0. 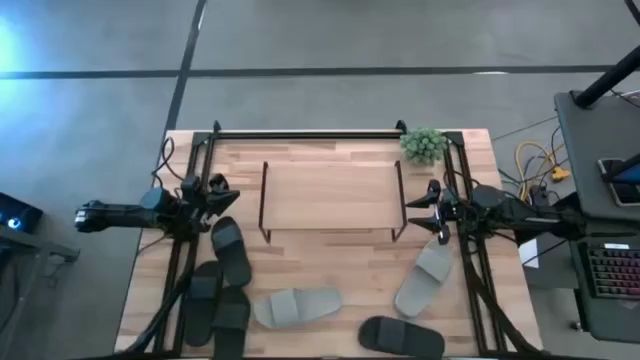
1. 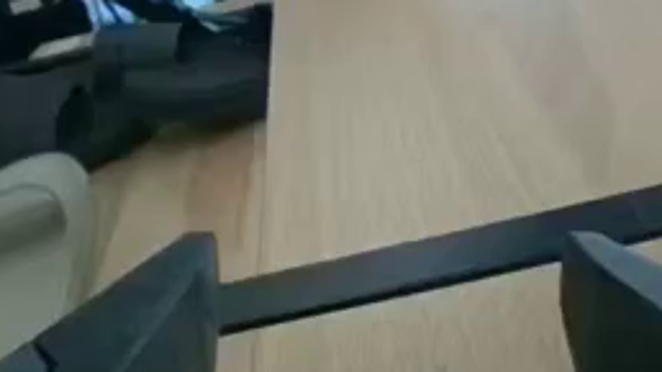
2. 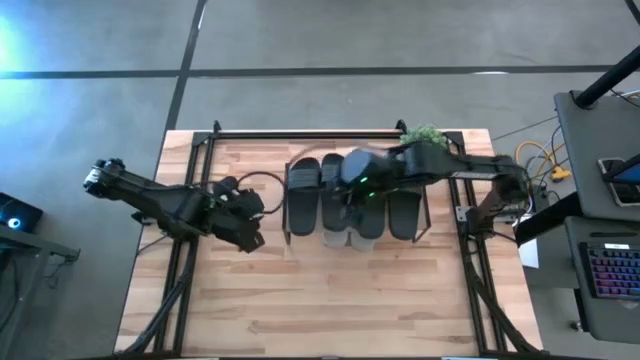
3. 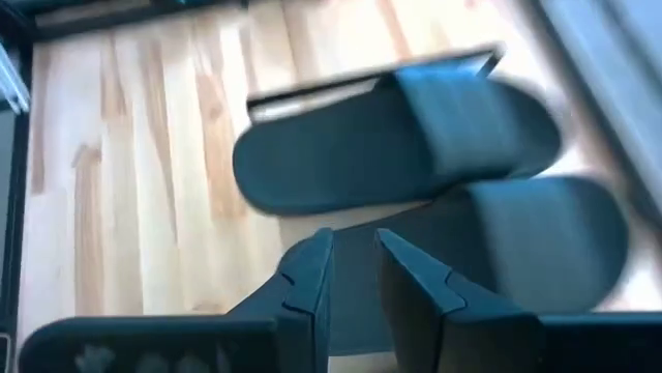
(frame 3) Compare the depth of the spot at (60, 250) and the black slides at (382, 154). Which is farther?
the spot at (60, 250)
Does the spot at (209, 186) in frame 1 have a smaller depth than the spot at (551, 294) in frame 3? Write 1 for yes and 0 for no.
0
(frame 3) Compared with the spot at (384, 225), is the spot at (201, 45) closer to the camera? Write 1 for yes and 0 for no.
0
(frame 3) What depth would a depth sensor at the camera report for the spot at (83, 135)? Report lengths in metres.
approx. 0.442 m
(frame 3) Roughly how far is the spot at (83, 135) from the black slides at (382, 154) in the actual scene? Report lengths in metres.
approx. 0.418 m
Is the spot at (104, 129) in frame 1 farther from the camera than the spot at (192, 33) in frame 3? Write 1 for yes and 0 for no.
1
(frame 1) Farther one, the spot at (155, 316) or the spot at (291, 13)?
the spot at (291, 13)
